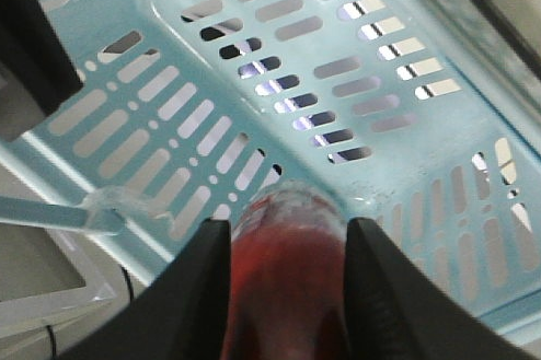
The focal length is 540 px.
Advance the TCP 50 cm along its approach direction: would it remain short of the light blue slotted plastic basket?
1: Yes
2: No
2
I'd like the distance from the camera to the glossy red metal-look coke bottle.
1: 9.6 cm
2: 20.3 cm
1
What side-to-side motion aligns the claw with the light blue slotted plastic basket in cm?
Left by 1.8 cm.
